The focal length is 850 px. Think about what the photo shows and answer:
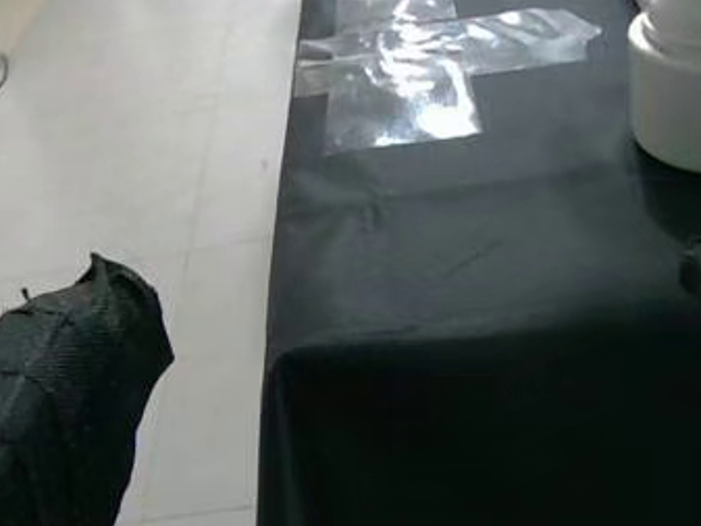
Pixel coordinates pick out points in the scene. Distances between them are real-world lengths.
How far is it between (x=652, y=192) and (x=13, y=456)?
226 millimetres

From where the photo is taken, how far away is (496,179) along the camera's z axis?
27.6cm

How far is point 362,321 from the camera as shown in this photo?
0.23m

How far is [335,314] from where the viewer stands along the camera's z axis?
235 millimetres

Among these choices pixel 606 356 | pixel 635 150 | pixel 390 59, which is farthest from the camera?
pixel 390 59

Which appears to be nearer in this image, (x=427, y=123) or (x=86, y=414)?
(x=86, y=414)

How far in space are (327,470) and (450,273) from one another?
0.06 metres

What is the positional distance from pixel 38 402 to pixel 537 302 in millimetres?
171

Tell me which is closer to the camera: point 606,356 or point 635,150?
point 606,356

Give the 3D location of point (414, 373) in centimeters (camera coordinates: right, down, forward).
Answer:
(1.7, 2.9, 22.1)

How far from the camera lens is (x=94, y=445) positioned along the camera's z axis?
0.267 ft

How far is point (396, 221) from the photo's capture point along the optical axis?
26.5 centimetres

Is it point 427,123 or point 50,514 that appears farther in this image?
point 427,123

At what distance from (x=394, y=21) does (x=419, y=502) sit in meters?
0.24

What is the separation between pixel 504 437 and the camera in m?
0.23

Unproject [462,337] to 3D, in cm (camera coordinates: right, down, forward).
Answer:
(2.9, 2.0, 22.2)

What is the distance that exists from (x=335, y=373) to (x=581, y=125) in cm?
13.4

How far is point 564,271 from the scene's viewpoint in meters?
0.23

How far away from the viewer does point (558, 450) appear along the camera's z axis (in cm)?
22.9

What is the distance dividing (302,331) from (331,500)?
47 mm

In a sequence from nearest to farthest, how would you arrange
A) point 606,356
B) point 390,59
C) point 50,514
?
point 50,514
point 606,356
point 390,59

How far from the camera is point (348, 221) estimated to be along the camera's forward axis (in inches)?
10.58

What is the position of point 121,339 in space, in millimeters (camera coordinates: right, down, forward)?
(-24, 8, 89)
